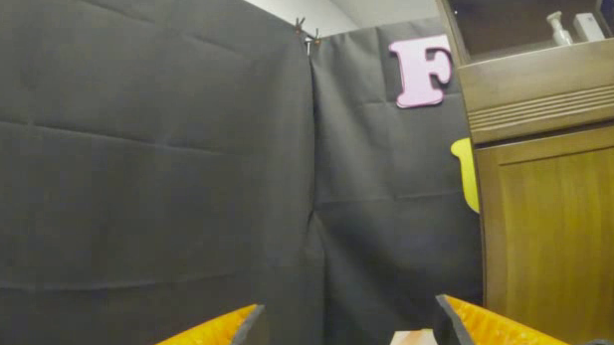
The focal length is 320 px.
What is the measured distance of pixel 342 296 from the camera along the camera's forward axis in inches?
41.63

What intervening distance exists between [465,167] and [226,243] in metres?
0.802

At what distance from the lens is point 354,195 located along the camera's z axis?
3.737 ft

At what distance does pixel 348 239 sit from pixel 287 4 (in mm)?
1650

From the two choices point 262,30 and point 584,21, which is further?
point 262,30

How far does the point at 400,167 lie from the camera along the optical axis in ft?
3.641

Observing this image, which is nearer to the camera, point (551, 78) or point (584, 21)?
point (551, 78)

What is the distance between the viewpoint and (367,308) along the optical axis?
1036 mm

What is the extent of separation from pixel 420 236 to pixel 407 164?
29.5 centimetres

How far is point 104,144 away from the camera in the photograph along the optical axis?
2.089 feet

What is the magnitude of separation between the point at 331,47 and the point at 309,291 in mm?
1188

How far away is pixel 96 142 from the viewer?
619 mm

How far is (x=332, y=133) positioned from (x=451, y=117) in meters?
0.459

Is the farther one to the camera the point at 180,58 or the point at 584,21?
the point at 180,58

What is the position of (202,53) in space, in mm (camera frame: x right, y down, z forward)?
(-347, -425, 921)

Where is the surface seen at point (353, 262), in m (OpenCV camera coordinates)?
(0.160, 0.371, 1.090)

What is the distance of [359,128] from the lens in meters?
1.215

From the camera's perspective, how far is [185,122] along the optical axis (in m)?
0.824

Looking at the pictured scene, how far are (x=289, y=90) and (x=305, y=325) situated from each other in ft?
3.197

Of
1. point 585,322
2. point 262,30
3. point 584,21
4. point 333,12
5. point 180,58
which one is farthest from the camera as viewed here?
point 333,12

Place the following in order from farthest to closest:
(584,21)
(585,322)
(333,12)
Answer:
(333,12) > (584,21) > (585,322)

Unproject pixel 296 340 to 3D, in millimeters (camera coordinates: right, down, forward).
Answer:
(-50, 599, 872)

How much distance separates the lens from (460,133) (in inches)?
40.22
